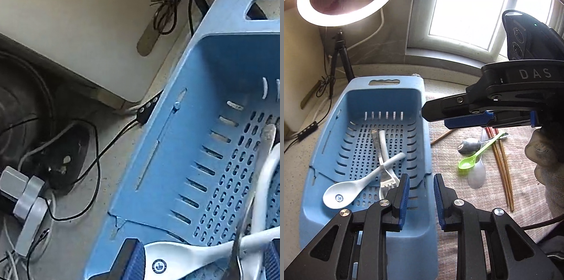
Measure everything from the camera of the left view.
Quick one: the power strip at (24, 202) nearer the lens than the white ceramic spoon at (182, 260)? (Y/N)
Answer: N
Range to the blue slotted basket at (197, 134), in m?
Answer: approx. 0.303 m
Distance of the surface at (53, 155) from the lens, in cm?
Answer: approx. 60.9 cm
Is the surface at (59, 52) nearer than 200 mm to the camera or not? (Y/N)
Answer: N
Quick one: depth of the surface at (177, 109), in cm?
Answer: approx. 29.0 cm
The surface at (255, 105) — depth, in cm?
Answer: approx. 28.9 cm
